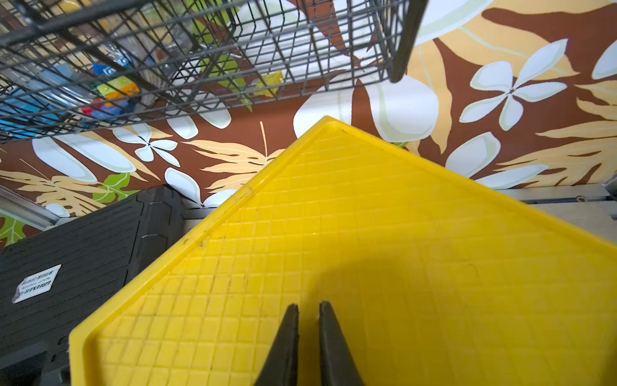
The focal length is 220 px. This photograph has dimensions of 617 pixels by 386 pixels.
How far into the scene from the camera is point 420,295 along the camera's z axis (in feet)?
0.323

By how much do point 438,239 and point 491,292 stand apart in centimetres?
2.8

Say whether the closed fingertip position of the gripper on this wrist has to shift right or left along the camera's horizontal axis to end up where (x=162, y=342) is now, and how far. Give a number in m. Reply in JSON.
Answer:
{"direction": "left", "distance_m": 0.074}

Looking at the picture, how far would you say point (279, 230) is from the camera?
134 mm

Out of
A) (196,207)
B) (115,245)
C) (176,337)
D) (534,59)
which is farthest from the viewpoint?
(196,207)

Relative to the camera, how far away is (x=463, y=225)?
0.112m

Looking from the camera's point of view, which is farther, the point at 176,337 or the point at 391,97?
the point at 391,97

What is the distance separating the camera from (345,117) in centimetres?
28.6

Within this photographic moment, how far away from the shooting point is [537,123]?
0.884 feet

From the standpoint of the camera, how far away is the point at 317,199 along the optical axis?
142 mm

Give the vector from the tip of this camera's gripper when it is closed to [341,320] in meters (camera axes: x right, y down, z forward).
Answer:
(0.015, 0.004, 0.004)

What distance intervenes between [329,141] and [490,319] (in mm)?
127

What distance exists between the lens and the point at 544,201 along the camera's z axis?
33.6 cm

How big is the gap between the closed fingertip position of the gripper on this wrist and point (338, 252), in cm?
3.5

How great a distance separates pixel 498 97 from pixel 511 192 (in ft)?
0.608

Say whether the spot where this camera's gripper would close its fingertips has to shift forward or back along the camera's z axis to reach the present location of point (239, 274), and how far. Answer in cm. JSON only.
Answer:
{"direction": "forward", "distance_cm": 2.8}

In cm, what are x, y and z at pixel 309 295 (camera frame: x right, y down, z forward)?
(0.1, 4.8, 10.9)

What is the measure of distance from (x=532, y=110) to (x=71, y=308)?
0.648 metres

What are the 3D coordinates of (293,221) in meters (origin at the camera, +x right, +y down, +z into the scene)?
(-0.008, 0.017, 0.136)

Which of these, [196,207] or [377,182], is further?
[196,207]

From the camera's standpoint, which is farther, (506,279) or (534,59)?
(534,59)

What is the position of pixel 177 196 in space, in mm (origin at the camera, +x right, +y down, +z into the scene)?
(-263, 8, 437)

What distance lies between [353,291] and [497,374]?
0.057m

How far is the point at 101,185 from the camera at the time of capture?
1.511 feet

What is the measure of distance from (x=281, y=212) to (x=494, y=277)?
0.112 meters

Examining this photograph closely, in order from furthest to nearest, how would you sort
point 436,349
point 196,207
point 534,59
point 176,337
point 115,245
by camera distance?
point 196,207 > point 115,245 > point 534,59 > point 176,337 > point 436,349

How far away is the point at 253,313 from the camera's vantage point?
0.110m
